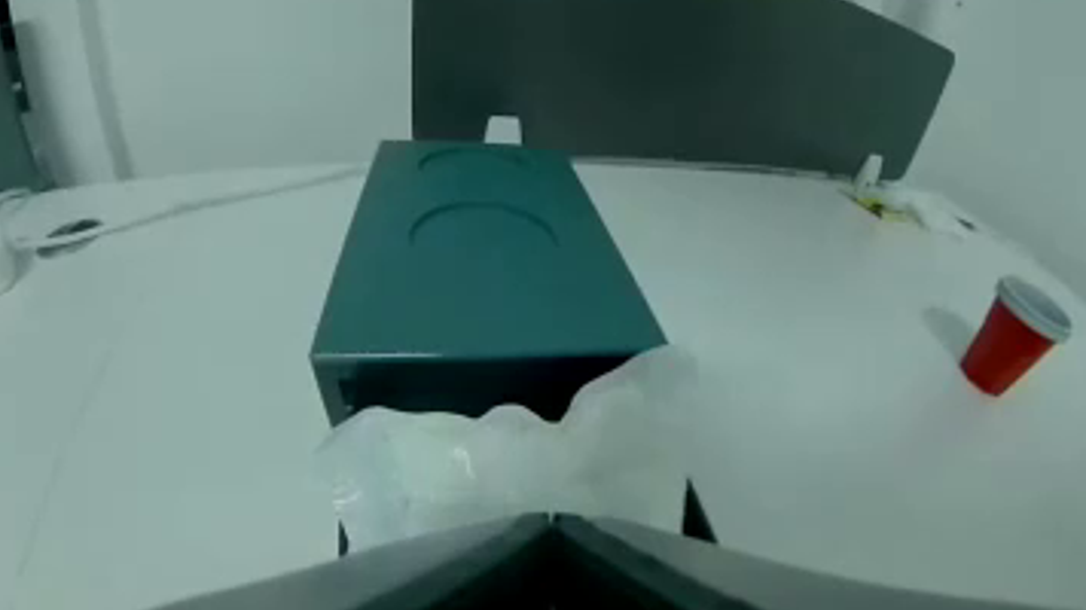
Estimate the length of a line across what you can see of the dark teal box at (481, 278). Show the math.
True size: about 14.8 cm
Edges: (334, 283), (633, 274)
Apparent size = sqrt((633 - 334)^2 + (283 - 274)^2) = 299 px
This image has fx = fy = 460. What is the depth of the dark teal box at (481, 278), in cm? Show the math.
Depth = focal length * true size / apparent size = 460 * 14.8 / 299 = 22.8 cm
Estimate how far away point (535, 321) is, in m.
0.201
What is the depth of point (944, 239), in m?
0.562
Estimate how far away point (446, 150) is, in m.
0.345
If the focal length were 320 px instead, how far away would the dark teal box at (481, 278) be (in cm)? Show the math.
Depth = focal length * true size / apparent size = 320 * 14.8 / 299 = 15.8 cm
